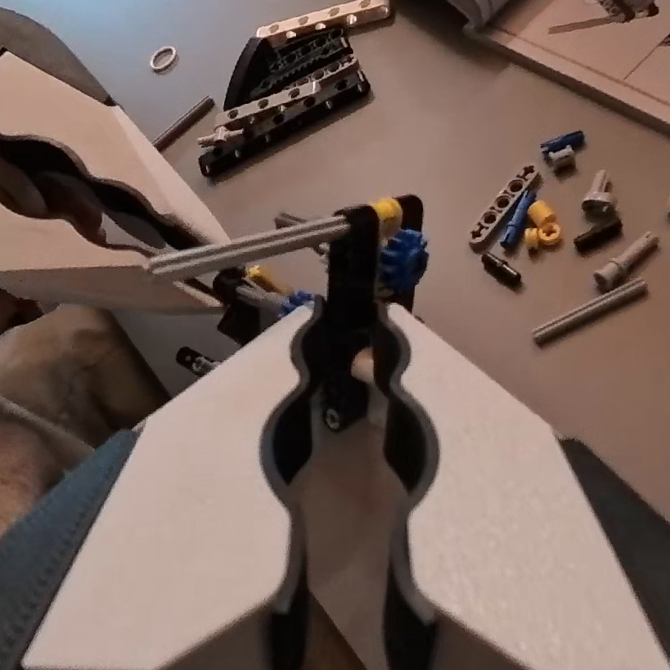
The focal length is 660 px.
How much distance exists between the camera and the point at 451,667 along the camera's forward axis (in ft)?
0.23

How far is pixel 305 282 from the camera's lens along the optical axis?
0.27m

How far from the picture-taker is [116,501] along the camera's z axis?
0.272 ft

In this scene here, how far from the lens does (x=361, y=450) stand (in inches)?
8.94

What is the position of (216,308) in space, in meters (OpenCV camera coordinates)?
(-0.034, -0.007, 0.190)

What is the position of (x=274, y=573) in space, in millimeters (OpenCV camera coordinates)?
(-7, 27, 73)

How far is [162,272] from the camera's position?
18.1cm

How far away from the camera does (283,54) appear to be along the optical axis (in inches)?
12.95

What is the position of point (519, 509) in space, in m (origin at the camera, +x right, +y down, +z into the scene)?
(0.023, 0.022, 0.081)

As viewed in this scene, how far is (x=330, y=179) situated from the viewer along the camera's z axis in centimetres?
28.9

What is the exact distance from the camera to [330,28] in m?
0.33

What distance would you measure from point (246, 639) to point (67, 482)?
0.03 meters

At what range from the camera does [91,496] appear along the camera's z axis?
0.08 metres
